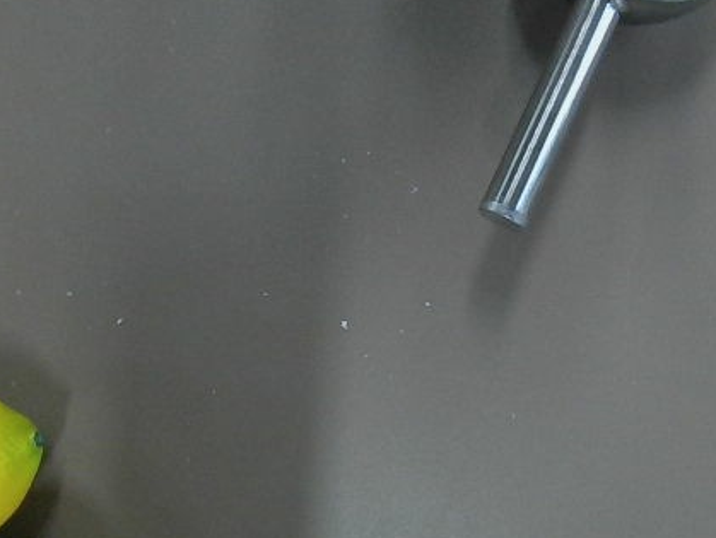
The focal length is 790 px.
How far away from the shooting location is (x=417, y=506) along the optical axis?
0.341 meters

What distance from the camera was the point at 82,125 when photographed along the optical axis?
0.354 m

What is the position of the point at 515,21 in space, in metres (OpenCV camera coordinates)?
(0.068, -0.107, 0.338)

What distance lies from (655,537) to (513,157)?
0.179 metres

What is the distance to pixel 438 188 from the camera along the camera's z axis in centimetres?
34.1

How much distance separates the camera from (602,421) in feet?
1.095

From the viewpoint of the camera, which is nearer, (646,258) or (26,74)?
(646,258)

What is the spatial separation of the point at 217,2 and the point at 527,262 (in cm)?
17.4

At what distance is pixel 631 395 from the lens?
0.333 metres

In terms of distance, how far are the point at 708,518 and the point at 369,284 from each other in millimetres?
179

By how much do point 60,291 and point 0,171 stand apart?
58 mm

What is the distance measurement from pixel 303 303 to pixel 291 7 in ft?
0.418

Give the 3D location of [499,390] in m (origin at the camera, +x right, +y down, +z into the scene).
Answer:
(0.061, 0.053, 0.338)

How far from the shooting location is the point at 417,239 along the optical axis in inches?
13.43

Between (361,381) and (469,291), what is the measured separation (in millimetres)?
61

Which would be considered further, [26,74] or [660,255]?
[26,74]

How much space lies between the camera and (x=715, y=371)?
0.330m

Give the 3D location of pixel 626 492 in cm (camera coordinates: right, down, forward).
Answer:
(11.6, 9.7, 33.3)

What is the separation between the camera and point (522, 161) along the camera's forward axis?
283 mm

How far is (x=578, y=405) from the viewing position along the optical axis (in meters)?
0.335
